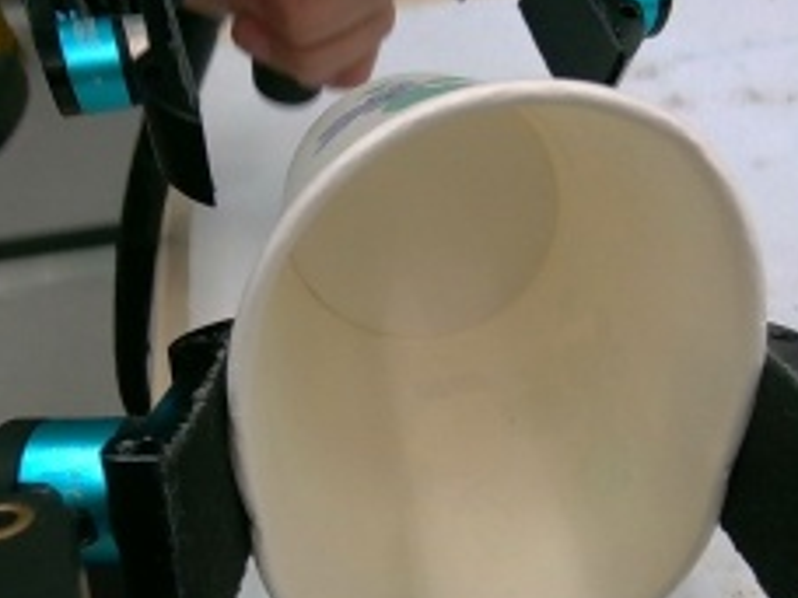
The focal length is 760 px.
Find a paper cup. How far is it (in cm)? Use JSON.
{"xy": [498, 330], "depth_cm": 14.7}
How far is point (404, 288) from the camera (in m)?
0.15
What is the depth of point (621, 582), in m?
0.10
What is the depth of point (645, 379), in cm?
11.0
